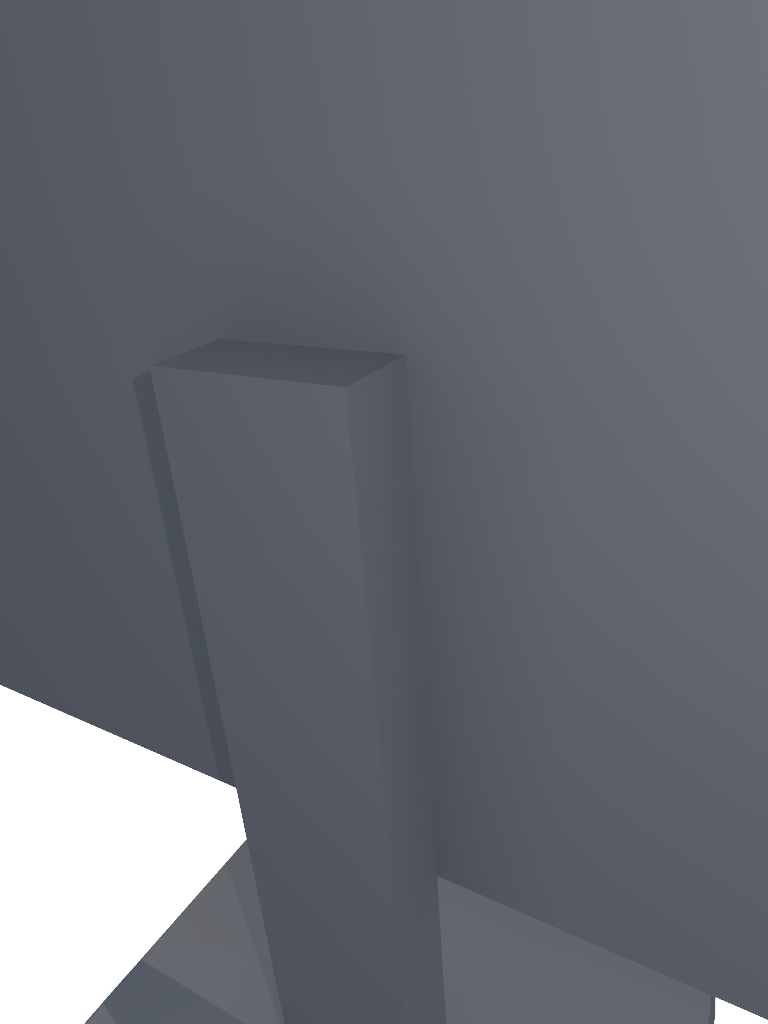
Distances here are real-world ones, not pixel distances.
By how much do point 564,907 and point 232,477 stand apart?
6.19 inches

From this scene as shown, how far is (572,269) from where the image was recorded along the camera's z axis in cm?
15.4

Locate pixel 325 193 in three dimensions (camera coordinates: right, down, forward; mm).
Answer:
(-13, -70, 174)

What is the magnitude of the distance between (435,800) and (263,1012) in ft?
0.502

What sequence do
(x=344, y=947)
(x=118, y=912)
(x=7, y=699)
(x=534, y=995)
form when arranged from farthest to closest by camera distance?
(x=7, y=699) → (x=118, y=912) → (x=534, y=995) → (x=344, y=947)

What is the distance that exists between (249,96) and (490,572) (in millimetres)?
121

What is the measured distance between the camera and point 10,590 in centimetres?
32.2

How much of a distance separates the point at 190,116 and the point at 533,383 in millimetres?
101

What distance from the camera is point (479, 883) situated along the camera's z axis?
246 mm

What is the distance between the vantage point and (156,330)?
0.218 metres

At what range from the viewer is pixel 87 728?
1.636 ft

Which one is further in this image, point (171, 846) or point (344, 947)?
point (171, 846)

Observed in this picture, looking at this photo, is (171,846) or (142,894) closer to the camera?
(142,894)

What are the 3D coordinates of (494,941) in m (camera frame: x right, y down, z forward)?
(0.047, 0.184, 0.341)

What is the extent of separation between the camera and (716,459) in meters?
0.155

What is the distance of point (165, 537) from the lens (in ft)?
0.836

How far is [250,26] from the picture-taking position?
16.7 cm

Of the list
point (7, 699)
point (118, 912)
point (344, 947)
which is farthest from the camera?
point (7, 699)

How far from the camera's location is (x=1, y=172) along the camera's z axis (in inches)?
8.80

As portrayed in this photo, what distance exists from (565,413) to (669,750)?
0.281 feet

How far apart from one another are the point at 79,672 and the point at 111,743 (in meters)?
0.186

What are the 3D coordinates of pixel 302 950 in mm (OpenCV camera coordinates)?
(-27, 147, 267)
